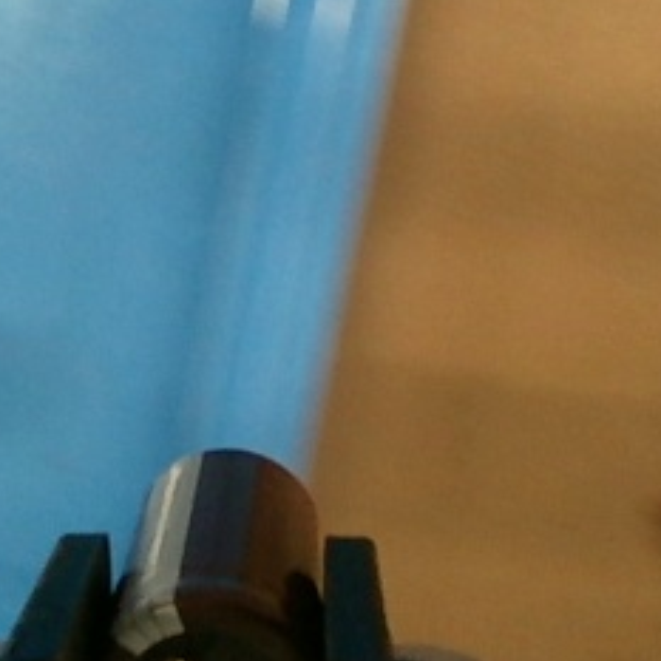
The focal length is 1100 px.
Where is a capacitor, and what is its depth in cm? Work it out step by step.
Pixel: (219, 608)
Opposite edges: (112, 625), (321, 625)
Size in the image = 321 − 112 = 209 px
Actual size ≈ 2.6 cm
Distance from the camera = focal length × actual size ÷ size in the image = 1100 × 2.6 ÷ 209 = 13.7 cm
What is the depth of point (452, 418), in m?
0.29
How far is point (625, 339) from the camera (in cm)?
28.4
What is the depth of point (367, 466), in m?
0.29
